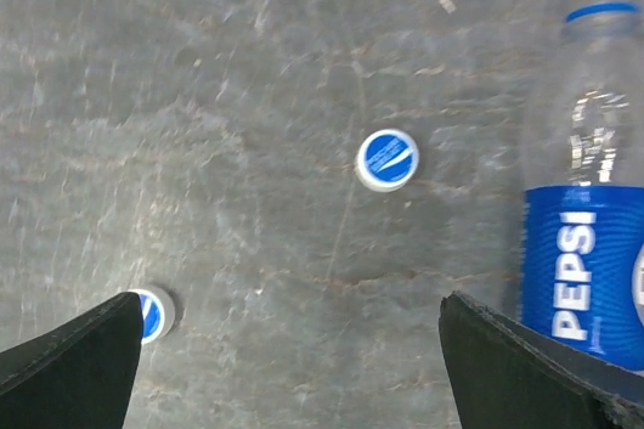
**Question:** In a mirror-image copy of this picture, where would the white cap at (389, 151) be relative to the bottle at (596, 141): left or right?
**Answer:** right

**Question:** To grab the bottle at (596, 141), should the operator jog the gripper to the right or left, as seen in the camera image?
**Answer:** right

